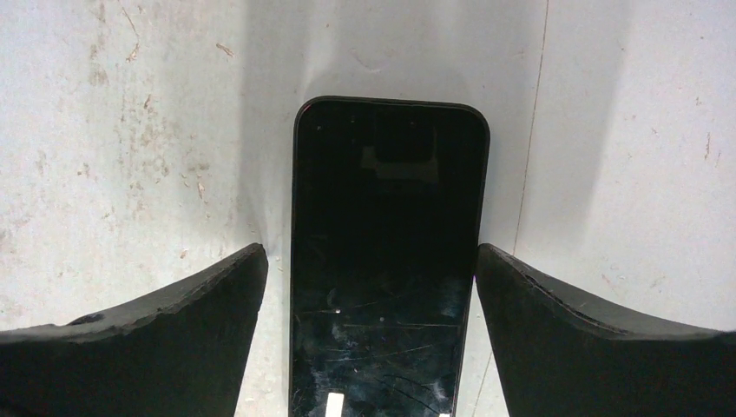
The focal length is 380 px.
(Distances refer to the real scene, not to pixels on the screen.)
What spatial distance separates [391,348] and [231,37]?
138 millimetres

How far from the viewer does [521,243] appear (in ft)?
0.491

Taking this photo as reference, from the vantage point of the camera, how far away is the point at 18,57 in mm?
145

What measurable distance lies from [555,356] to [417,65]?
107 mm

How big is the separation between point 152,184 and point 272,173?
1.98 inches

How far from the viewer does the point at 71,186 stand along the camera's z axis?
15.3 cm

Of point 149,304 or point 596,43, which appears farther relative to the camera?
point 596,43

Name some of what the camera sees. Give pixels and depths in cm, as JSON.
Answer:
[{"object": "dark phone", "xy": [388, 218], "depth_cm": 14.4}]

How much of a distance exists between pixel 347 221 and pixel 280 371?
7.5cm

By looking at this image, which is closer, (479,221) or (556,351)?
(556,351)

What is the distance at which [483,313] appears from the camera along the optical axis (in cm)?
15.5

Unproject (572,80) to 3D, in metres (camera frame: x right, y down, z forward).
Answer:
(0.075, -0.048, 0.139)

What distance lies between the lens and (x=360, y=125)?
0.453ft

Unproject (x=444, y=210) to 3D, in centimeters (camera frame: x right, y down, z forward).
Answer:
(2.8, 0.1, 14.3)

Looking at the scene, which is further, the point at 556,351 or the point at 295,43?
the point at 295,43

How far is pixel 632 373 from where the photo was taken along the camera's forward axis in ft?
0.196

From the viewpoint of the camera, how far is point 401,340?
0.153m

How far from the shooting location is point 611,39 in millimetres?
136
